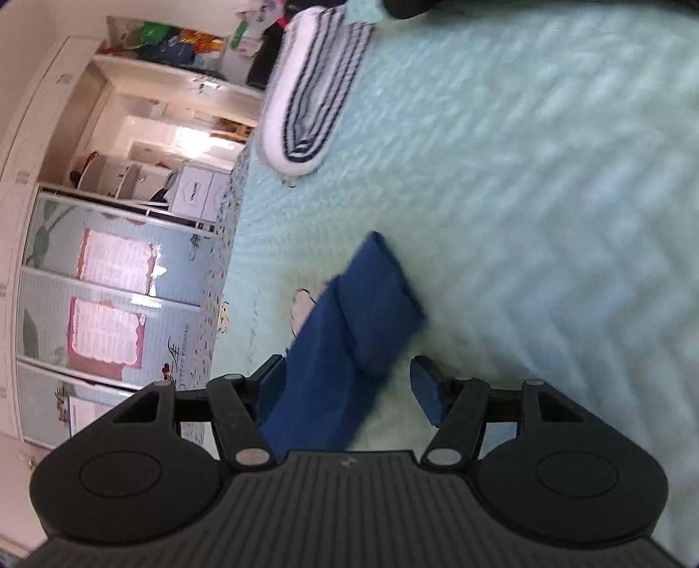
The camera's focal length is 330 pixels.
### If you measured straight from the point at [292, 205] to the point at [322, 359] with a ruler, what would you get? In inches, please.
Looks like 9.3 inches.

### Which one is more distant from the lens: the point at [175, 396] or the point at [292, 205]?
It would be the point at [292, 205].

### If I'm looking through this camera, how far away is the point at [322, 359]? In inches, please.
The point at [322, 359] sits about 7.4 inches away.

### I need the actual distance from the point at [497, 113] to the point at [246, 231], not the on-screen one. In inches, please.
~23.0 inches

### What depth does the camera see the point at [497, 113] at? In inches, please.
The point at [497, 113] sits about 4.9 inches away.

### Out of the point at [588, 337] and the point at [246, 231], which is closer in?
Should be the point at [588, 337].

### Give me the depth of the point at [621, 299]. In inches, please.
2.8 inches.

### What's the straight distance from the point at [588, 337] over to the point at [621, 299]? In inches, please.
It comes to 0.6 inches.

